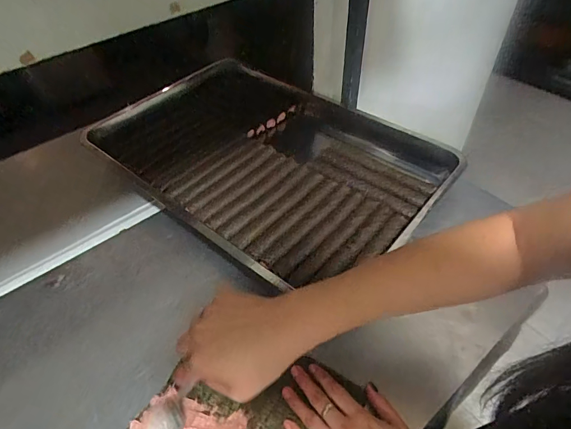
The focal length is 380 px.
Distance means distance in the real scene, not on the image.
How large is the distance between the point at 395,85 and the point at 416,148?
596 mm

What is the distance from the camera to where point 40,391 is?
1.496 ft

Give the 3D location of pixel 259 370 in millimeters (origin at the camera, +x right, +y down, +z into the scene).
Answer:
(-21, 124, 302)

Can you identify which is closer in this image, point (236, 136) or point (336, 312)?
point (336, 312)

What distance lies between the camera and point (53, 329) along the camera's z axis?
0.51 m

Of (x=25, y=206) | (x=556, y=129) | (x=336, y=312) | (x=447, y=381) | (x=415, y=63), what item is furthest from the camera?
(x=556, y=129)

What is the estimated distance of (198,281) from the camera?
0.55 meters

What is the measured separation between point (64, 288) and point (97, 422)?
0.671 ft

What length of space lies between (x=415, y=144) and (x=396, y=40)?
0.45 m

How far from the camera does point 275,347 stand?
0.31 metres

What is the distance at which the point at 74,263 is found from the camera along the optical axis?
0.57 metres

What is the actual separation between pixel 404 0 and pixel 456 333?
0.71 metres

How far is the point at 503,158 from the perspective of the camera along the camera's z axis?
1528 millimetres

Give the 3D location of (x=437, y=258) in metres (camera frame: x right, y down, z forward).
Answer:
(0.132, 0.038, 0.330)

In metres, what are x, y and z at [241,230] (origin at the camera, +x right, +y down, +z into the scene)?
(-0.066, 0.024, 0.574)

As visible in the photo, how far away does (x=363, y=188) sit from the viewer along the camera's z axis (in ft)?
2.03

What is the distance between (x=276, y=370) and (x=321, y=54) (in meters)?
0.66

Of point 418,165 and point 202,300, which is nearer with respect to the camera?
point 202,300

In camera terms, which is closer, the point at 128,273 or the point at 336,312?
the point at 336,312

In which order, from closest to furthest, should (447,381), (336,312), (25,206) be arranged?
(336,312) → (447,381) → (25,206)

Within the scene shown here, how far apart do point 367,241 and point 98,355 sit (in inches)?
15.28

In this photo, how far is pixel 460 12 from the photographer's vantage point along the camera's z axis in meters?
0.98

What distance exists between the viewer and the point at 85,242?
598 millimetres
